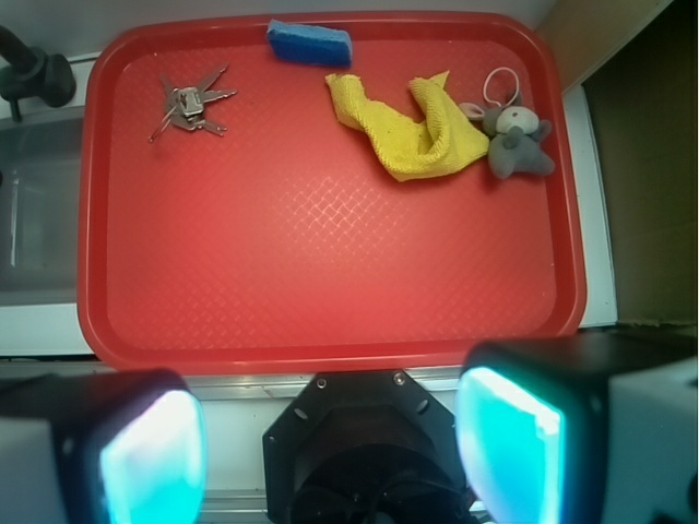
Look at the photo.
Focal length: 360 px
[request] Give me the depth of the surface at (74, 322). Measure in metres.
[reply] 0.298
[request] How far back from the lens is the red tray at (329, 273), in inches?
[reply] 11.7
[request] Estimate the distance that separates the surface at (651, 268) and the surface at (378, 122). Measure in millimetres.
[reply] 249
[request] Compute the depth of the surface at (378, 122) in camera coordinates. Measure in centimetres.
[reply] 28.1
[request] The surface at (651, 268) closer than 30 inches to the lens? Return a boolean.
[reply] true
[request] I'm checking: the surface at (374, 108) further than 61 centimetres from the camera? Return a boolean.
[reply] false
